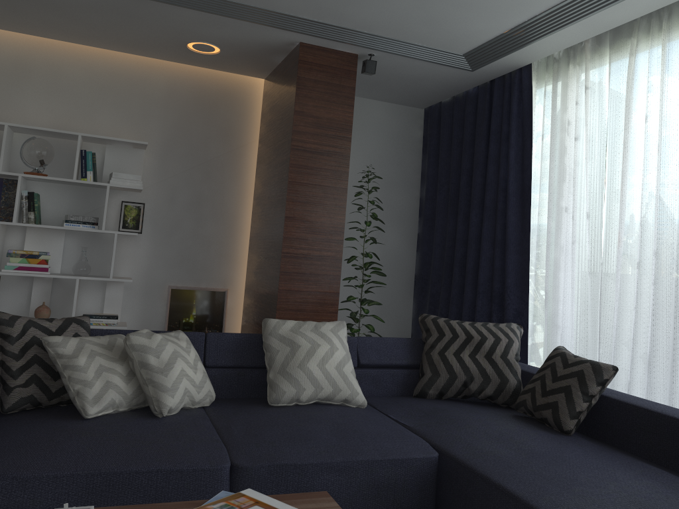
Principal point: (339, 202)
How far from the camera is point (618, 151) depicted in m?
3.57

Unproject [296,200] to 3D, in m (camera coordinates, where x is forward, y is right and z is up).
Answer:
(4.12, -0.31, 0.01)

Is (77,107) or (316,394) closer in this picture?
(316,394)

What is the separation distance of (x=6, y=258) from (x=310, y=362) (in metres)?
2.94

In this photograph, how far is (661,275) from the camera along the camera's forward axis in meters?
3.18

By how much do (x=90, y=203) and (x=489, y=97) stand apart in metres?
3.33

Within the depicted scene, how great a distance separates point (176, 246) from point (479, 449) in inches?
130

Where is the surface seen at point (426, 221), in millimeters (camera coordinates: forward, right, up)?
(5460, 813, -181)

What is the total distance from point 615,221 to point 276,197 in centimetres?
230

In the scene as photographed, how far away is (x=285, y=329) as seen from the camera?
9.64 feet

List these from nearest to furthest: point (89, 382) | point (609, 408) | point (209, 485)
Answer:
point (209, 485) < point (89, 382) < point (609, 408)

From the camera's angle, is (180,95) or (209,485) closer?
(209,485)

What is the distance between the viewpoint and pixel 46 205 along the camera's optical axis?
459cm

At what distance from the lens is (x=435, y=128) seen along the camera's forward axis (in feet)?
18.0

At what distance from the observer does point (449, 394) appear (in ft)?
10.2

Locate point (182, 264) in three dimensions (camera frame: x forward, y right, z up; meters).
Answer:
(4.93, -1.33, -0.53)

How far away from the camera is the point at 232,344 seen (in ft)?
9.65

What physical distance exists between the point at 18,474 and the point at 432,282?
3.90 m

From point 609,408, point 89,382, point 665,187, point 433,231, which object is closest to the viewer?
point 89,382

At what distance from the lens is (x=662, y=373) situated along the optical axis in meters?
3.14

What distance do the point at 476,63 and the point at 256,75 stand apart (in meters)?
1.89

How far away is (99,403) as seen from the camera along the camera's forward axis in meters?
2.30

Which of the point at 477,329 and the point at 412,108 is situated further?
the point at 412,108
